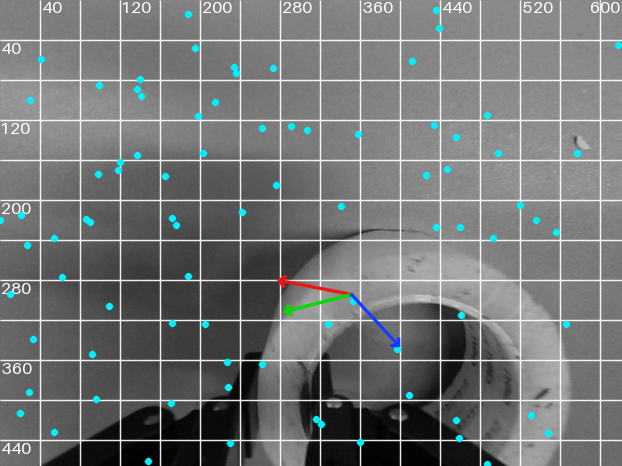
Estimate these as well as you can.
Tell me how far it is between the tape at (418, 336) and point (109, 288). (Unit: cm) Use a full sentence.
The distance of the tape at (418, 336) from point (109, 288) is about 15 cm.
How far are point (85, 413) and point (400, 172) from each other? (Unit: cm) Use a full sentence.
Measured in 3D, the distance from point (85, 413) to point (400, 172) is 20 cm.
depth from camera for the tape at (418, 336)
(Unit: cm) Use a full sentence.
The tape at (418, 336) has a depth from the camera of 18 cm.
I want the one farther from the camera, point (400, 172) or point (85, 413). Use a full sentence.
For point (400, 172) versus point (85, 413), the deeper object is point (85, 413).
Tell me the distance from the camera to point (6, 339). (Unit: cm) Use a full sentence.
The camera is separated from point (6, 339) by 20 cm.
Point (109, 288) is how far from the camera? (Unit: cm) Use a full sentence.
Point (109, 288) has a depth from the camera of 19 cm.
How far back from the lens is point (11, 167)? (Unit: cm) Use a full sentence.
Seen from the camera, point (11, 167) lies at a depth of 18 cm.
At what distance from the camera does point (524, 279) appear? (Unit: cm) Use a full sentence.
The distance from the camera to point (524, 279) comes out to 17 cm.
